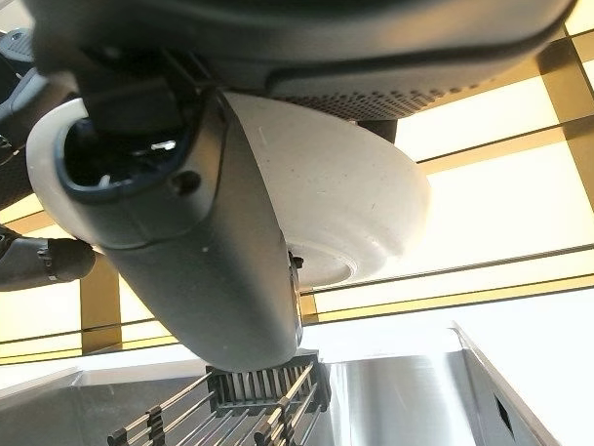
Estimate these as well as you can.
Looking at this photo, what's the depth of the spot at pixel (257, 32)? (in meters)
0.045 meters
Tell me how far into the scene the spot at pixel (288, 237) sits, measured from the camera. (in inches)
4.6 inches
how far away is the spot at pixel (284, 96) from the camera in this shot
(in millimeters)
65 millimeters
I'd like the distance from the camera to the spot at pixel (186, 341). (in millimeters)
95 millimeters
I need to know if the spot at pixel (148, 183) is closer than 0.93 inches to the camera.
no
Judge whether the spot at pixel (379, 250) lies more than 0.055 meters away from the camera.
yes
